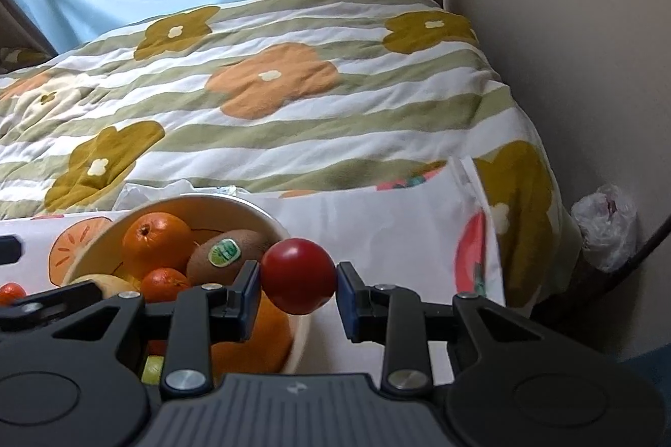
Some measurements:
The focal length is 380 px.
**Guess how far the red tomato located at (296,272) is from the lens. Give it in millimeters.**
about 128 mm

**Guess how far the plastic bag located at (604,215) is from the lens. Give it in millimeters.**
about 513 mm

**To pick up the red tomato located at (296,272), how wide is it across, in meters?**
about 0.03 m

